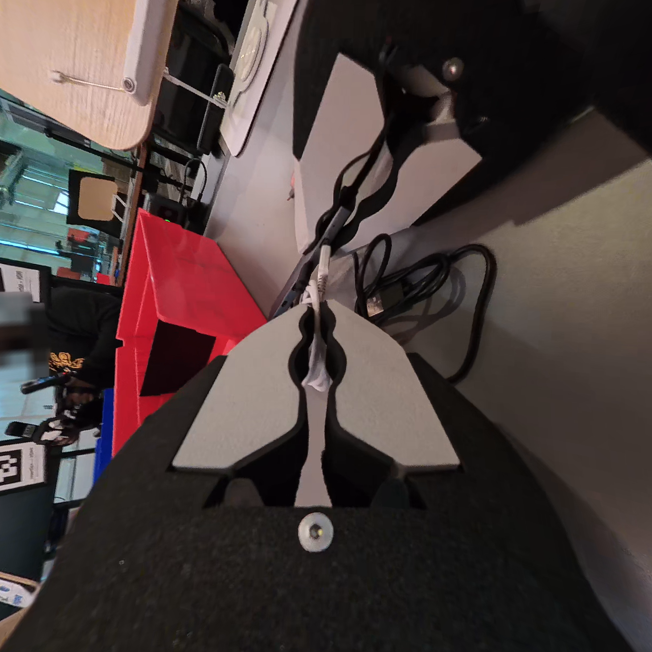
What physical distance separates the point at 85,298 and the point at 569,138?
130.5cm

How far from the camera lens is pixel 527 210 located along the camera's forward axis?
0.410ft

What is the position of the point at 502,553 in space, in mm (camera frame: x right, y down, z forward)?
(28, 36, 47)

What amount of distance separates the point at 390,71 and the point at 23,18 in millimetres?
432

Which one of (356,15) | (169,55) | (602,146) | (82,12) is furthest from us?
(169,55)

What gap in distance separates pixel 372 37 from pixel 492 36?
34mm

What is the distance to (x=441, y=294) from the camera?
0.494 ft

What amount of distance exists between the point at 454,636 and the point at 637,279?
11.8 cm

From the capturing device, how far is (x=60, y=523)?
264.8 centimetres

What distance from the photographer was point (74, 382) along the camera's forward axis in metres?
0.977

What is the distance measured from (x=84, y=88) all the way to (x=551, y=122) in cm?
44.0

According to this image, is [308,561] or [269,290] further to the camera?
[269,290]

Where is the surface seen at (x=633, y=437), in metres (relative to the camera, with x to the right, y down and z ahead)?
(0.097, 0.035, 0.094)

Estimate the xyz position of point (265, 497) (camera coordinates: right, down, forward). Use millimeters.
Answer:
(-43, 118, 199)

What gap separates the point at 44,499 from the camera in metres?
2.701

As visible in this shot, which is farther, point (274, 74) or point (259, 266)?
point (274, 74)

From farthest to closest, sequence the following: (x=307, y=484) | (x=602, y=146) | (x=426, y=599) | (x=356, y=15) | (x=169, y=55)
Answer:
(x=169, y=55), (x=307, y=484), (x=602, y=146), (x=356, y=15), (x=426, y=599)

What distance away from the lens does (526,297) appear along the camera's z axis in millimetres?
121

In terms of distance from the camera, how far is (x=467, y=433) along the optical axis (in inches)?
2.76

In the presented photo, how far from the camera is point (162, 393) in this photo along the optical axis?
39.0 cm

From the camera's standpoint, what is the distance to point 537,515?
5.5 centimetres

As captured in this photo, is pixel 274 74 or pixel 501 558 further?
pixel 274 74

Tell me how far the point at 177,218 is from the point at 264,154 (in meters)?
0.246
